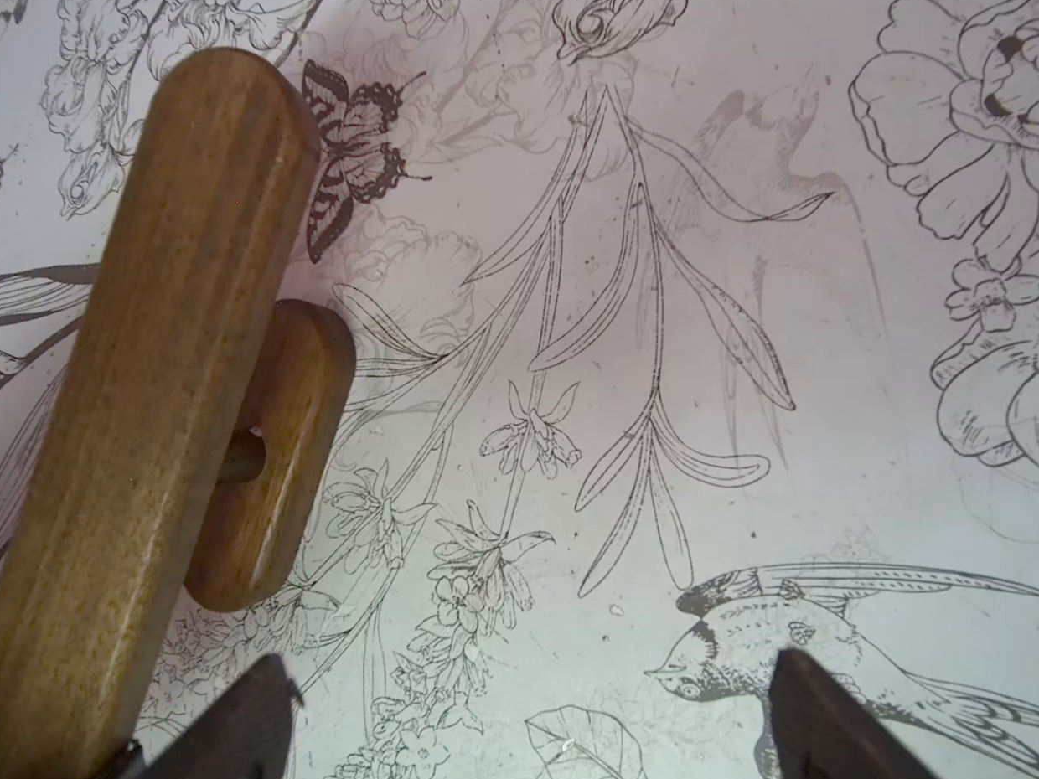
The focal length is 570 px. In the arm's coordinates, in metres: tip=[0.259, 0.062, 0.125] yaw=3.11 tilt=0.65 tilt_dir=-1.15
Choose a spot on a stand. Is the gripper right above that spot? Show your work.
Stand: pixel (149, 395)
Spot straight below the gripper: (635, 553)
Offset right in the image: about -0.128 m
Offset up in the image: about 0.050 m
Image right, in the arm's axes = (cos(yaw), sin(yaw)) = (cos(3.11), sin(3.11)) = (-1.000, 0.032)
Image up, in the arm's axes = (-sin(yaw), cos(yaw)) = (-0.032, -1.000)
Move = offset right * image right + offset up * image up = -0.128 * (-1.000, 0.032) + 0.050 * (-0.032, -1.000) = (0.126, -0.054) m
Target = tip + move = (0.259, 0.062) + (0.126, -0.054) = (0.385, 0.008) m
Length of the move = sqrt(0.126^2 + (-0.054)^2) = 0.137 m
Lined up (within 0.02 m)? 0.137 >= 0.02, so no
